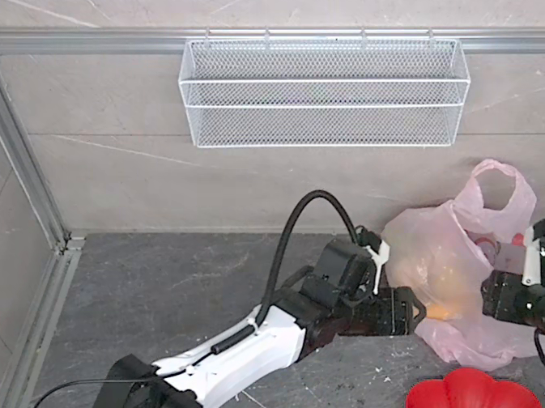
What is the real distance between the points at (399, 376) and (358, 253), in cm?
37.0
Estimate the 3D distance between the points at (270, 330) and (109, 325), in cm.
56.3
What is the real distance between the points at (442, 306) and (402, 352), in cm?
11.1
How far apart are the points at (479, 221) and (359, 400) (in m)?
0.383
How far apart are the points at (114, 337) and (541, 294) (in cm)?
72.9
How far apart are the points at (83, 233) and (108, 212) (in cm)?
8.1
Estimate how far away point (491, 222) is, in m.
1.071
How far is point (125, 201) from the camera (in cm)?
120.5
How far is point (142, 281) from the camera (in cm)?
115.9
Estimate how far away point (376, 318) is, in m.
0.804
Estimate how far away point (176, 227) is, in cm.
127.2
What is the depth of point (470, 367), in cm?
100.3
